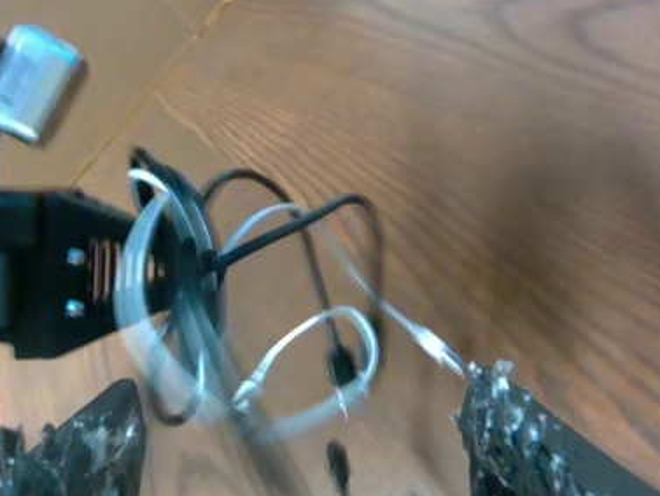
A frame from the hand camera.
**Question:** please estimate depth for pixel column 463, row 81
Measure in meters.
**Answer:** 0.486

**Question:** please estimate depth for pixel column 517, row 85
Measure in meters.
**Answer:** 0.449

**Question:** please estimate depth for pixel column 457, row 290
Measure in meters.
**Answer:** 0.388

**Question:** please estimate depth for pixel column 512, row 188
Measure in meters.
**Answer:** 0.404

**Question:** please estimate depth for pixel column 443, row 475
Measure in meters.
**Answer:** 0.334

